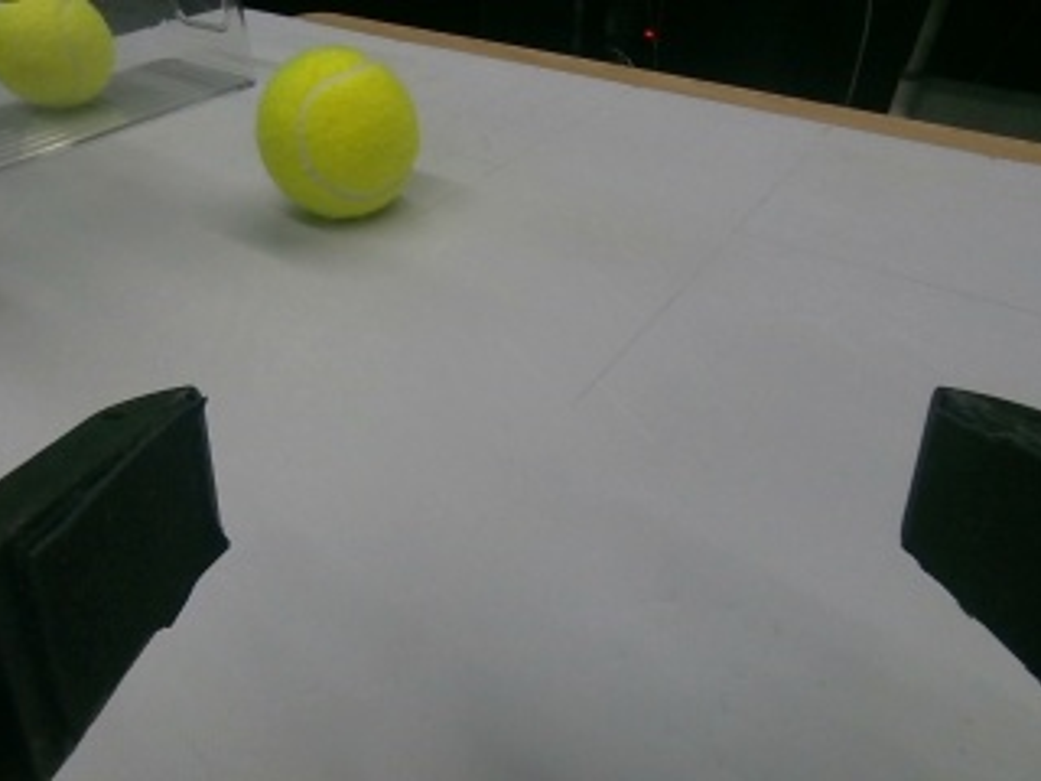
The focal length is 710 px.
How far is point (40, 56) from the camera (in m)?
0.366
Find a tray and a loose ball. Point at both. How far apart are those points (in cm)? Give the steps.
Tray: at (8, 138), depth ≈ 37.0 cm
Loose ball: at (339, 131), depth ≈ 26.5 cm
Difference in the image plane ≈ 20.3 cm
Depth difference = 37.0 − 26.5 = 10.5 cm
Straight-line distance = √(difference in the image plane² + depth difference²) = √(20.3² + 10.5²) = 22.9 cm
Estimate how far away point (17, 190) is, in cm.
32.9
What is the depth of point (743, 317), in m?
0.246
